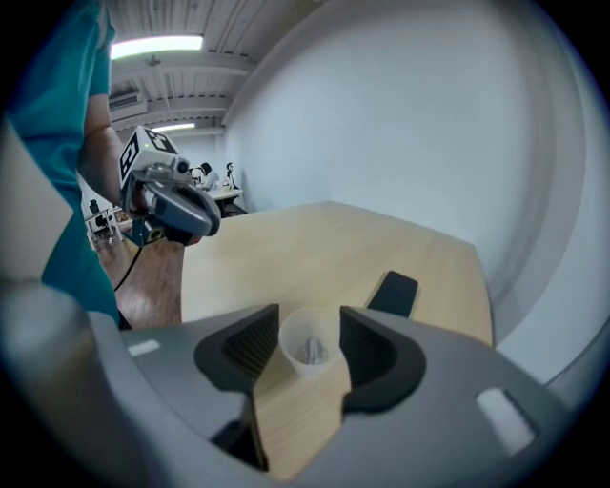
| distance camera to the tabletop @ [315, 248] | 43.7 centimetres |
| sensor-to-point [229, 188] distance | 178.9 centimetres |
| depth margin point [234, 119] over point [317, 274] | 216.7 centimetres |
